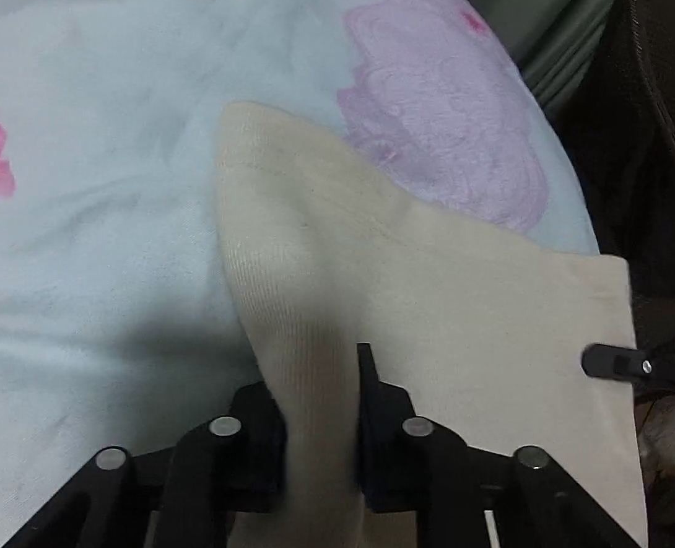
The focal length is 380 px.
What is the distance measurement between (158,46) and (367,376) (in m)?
0.144

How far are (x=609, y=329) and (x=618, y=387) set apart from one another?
34 mm

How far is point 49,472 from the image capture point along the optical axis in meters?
0.068

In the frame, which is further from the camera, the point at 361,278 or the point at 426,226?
the point at 426,226

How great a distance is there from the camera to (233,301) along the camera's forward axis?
102mm

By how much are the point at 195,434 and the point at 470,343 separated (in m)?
0.110

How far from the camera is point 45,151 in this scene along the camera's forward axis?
9.7cm

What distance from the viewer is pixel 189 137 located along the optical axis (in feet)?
0.394

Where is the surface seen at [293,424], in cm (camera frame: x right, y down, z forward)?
(-1.0, 3.6, 8.6)

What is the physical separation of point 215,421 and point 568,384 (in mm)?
161

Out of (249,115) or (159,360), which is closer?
(159,360)

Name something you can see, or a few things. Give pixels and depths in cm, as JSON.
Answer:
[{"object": "cream pants", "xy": [449, 283], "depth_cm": 14.8}, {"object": "floral blanket", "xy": [88, 160], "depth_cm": 10.3}]

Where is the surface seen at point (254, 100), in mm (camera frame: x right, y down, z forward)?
(-32, -67, 136)

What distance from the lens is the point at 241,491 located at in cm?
6.7

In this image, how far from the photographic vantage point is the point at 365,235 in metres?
0.136

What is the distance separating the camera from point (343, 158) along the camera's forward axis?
0.137 metres

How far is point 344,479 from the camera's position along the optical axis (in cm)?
8.3

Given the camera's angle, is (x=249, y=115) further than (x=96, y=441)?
Yes
